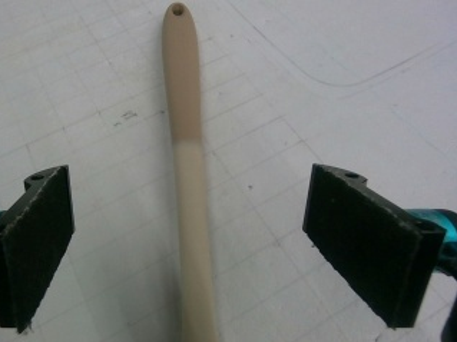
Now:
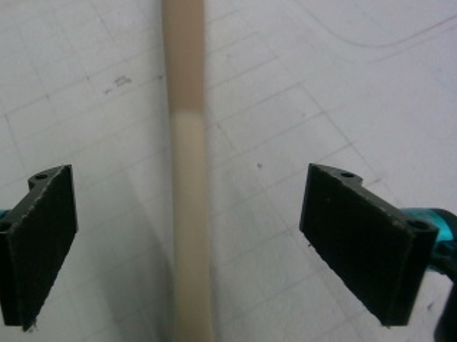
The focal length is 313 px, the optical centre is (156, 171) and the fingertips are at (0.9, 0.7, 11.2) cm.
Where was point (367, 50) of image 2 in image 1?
[336, 89]
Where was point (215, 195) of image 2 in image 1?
[213, 212]
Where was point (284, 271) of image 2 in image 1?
[275, 277]
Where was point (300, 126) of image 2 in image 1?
[283, 153]
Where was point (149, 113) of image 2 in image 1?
[154, 143]
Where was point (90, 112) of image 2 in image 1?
[102, 142]
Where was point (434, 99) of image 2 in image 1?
[393, 129]
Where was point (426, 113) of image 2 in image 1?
[387, 141]
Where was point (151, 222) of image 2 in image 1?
[159, 236]
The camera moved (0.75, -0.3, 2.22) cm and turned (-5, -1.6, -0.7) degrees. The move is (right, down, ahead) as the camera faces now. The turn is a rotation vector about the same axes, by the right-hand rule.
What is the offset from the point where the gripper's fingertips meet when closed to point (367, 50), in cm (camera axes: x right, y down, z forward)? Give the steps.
Match in image 1: (336, 89)
Lens distortion: small
With the camera's turn undone = (336, 89) rotated by (5, 1.6, 0.7) degrees = (354, 60)
Shift in x = 354 - 367 = -13 px
Pixels from centre = 354 - 156 = 198 px
Depth = (focal length × move right - pixels from centre × move ahead) / shift = (313 × 0.75 - 198 × 2.22) / (-13) = (234.75 - 439.56) / (-13) = -204.81 / (-13) = 15.8 cm
Right of the camera ≈ 10.8 cm
Down from the camera ≈ -6.2 cm
Offset = (right, down, depth) - fingertips = (10.8, -6.2, 15.8) - (0.9, 0.7, 11.2) = (9.9, -6.9, 4.6) cm
If I closed now, would that point be between the fingertips? no
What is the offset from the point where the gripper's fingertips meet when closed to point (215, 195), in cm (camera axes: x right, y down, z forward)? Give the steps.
Match in image 1: (213, 212)
Lens distortion: small, but the parallax is too slight for a reliable depth
Estimated depth ≈ 14.0 cm
Right of the camera = (x - centre x) × depth / focal length = (215 - 156) × 14.0 / 313 = 2.6 cm
Down from the camera = (y - centre y) × depth / focal length = (195 - 171) × 14.0 / 313 = 1.1 cm
Offset = (right, down, depth) - fingertips = (2.6, 1.1, 14.0) - (0.9, 0.7, 11.2) = (1.7, 0.4, 2.8) cm
If I closed now, would that point be between the fingertips? no
